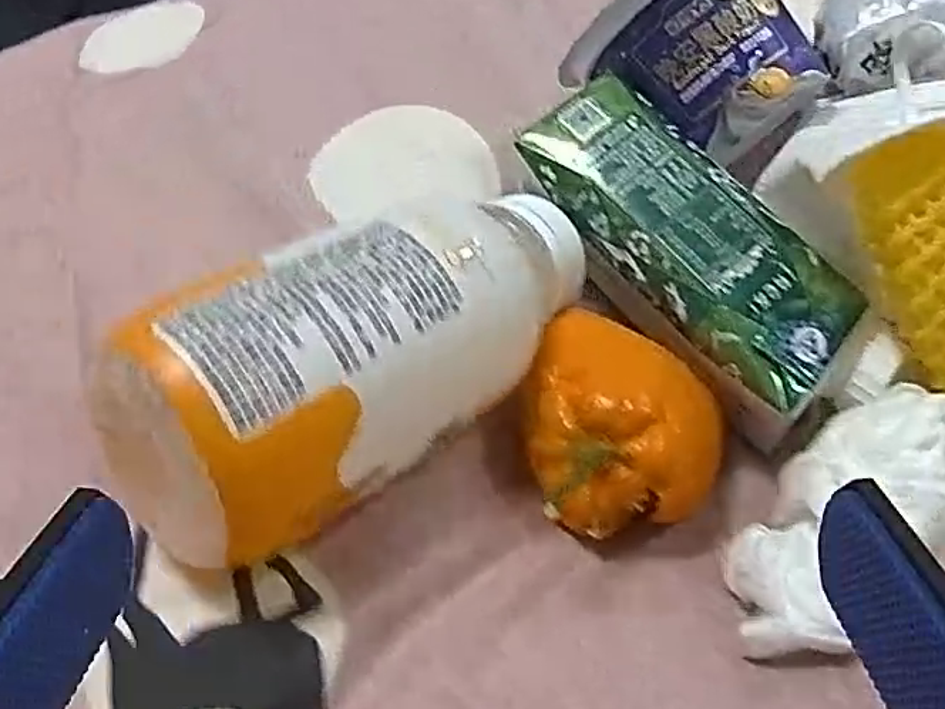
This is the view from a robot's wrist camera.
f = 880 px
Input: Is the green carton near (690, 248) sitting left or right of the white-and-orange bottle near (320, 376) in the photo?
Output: Right.
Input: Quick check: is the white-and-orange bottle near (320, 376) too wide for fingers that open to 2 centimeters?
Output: Yes.
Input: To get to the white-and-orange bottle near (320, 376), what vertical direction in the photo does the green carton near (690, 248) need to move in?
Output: Down.
